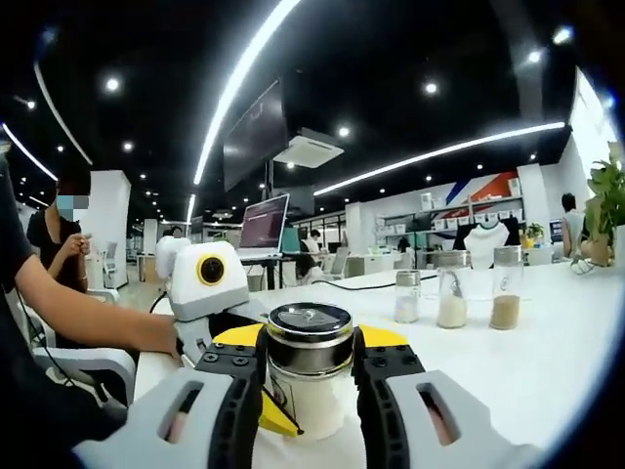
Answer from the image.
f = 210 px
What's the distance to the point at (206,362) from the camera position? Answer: 62 millimetres
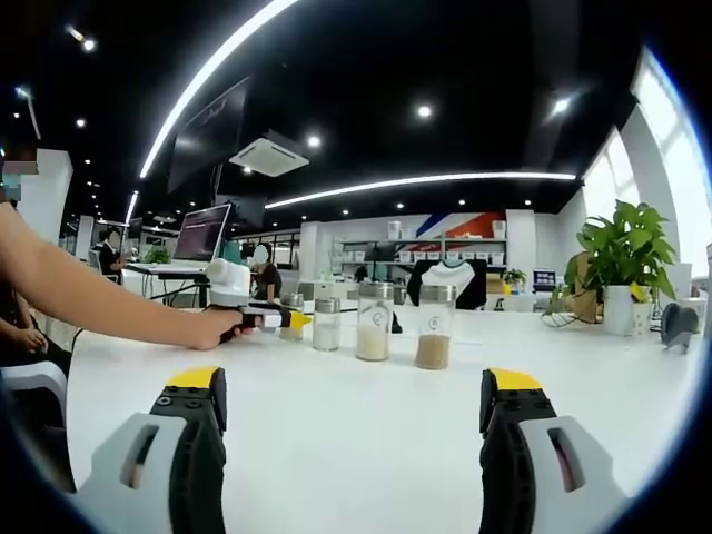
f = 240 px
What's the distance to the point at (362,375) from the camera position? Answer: 279 millimetres
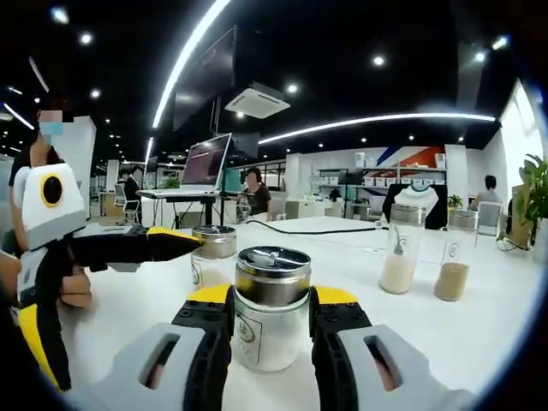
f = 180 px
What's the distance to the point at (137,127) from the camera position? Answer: 3737 millimetres
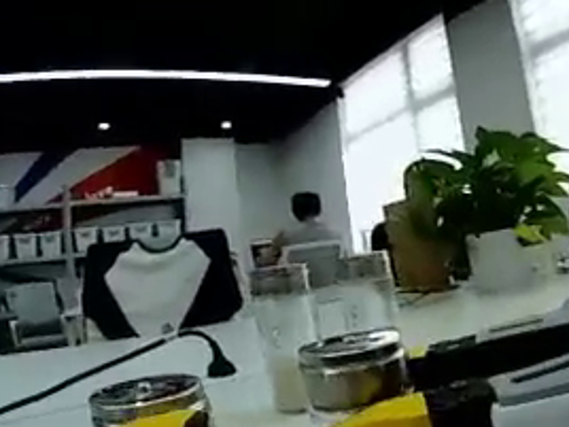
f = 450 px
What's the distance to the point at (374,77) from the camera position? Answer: 4067 millimetres
